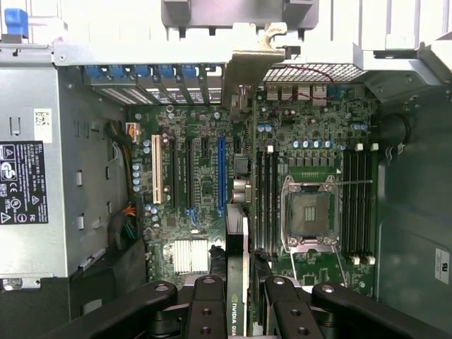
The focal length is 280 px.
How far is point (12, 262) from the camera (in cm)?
21.5
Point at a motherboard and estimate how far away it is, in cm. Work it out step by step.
Pixel: (294, 162)
Edges: (133, 188), (376, 190)
Span in pixels = √((376 − 133)² + (190 − 188)²) = 243 px
Physical span ≈ 31.7 cm
Distance = focal length × physical span ÷ span in pixels = 280 × 31.7 ÷ 243 = 36.5 cm
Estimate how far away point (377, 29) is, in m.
0.376
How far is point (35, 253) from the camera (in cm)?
21.5
